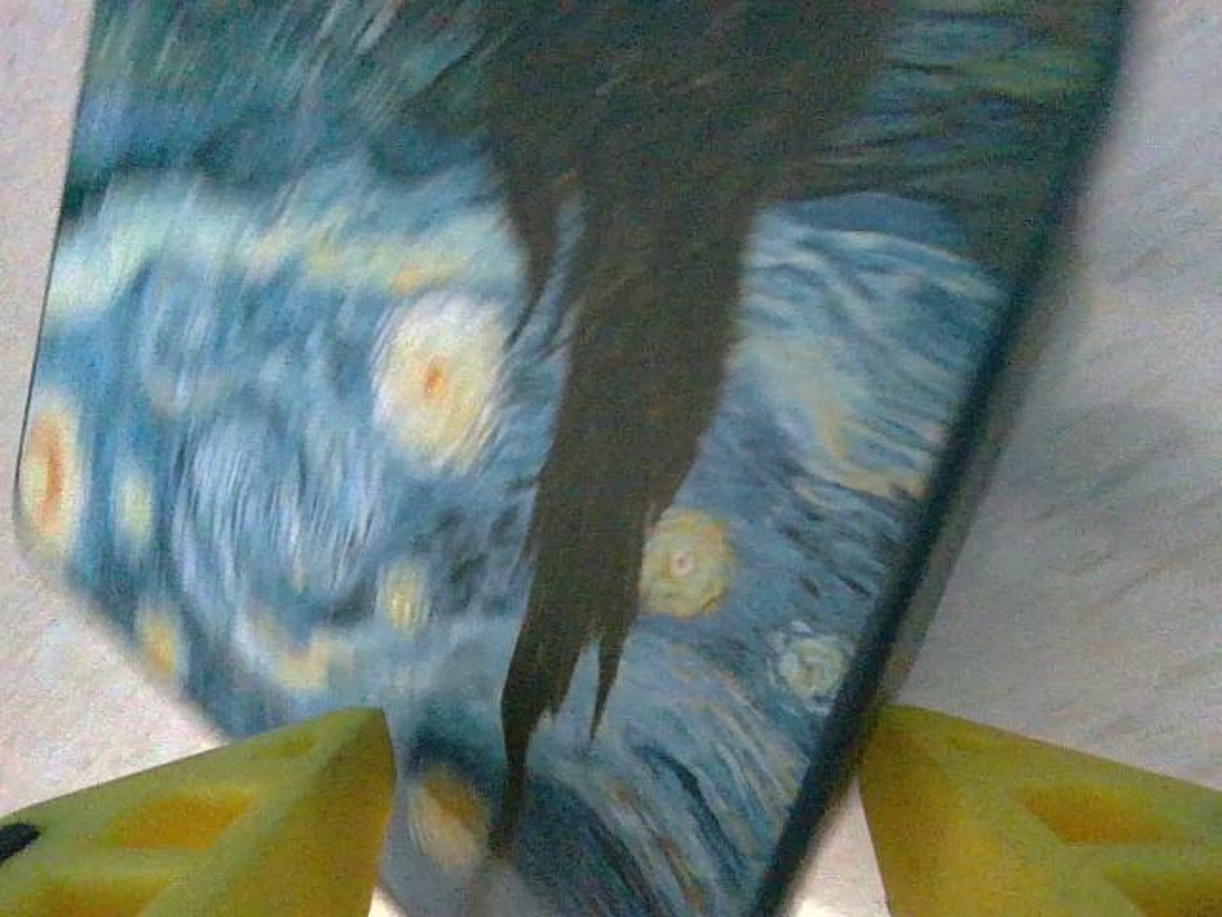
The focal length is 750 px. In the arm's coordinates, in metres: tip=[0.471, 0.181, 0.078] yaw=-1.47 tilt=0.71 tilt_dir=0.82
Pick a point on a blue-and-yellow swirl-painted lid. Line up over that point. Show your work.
Blue-and-yellow swirl-painted lid: at (384, 381)
Going straight down, the gripper lands at: (624, 743)
Gap right in the picture ≈ -0.030 m
Gap up in the picture ≈ 0.047 m
Picture right, in the arm's axes = (cos(yaw), sin(yaw)) = (cos(-1.47), sin(-1.47)) = (0.101, -0.995)
Picture up, in the arm's axes = (-sin(yaw), cos(yaw)) = (0.995, 0.101)
Move = gap right · picture right + gap up · picture up = -0.030 · (0.101, -0.995) + 0.047 · (0.995, 0.101) = (0.044, 0.035) m
New position = tip + move = (0.471, 0.181) + (0.044, 0.035) = (0.515, 0.216) m
Distance to move = √(0.044² + 0.035²) = 0.056 m
Lined up before the move (within 0.02 m)? 0.056 ≥ 0.02, so no
